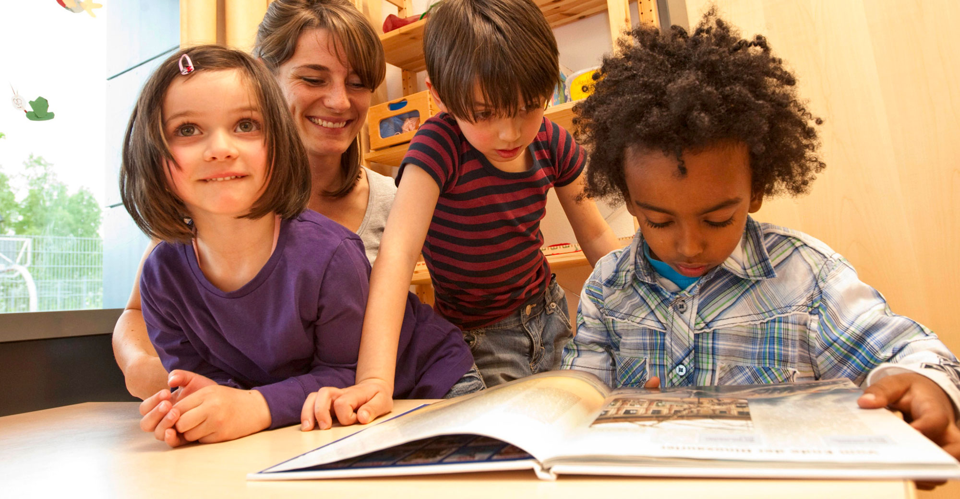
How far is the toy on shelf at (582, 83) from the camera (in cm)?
166.6
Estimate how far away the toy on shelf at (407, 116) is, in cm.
195.1
